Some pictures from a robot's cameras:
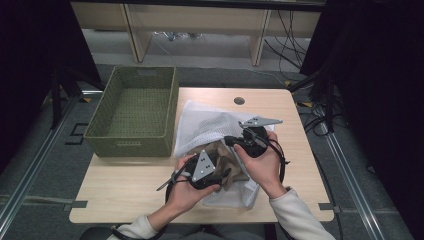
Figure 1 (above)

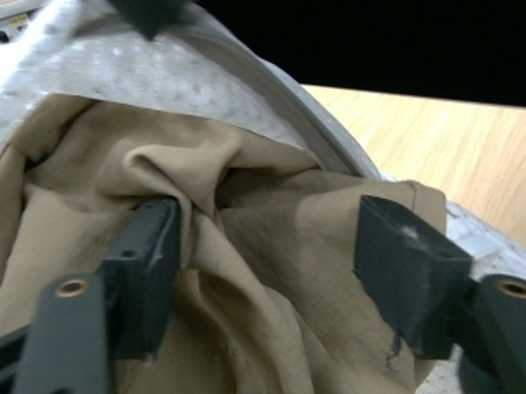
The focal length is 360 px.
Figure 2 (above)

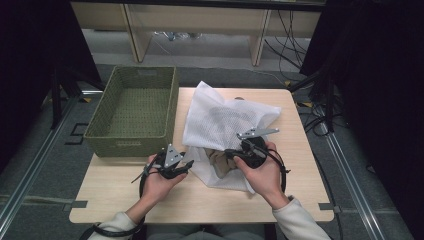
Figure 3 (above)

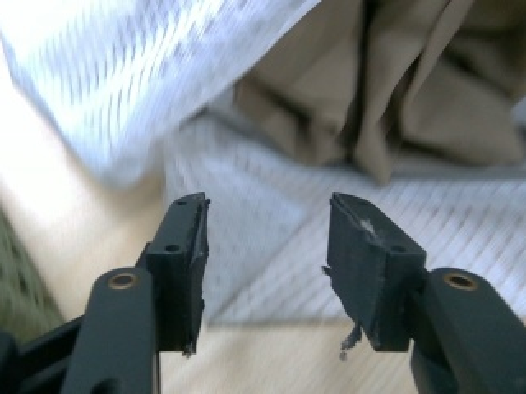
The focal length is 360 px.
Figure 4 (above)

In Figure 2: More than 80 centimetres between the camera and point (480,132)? No
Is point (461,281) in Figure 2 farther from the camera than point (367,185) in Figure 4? No
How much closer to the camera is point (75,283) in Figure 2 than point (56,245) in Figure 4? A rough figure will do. 11 centimetres
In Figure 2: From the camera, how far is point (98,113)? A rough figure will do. Around 9 centimetres
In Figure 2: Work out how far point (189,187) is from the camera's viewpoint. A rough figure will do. Around 9 centimetres
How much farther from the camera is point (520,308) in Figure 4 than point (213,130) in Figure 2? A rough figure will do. 5 centimetres
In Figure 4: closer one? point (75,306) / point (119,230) Point (75,306)
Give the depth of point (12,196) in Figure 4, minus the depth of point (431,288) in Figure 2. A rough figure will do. 14 centimetres
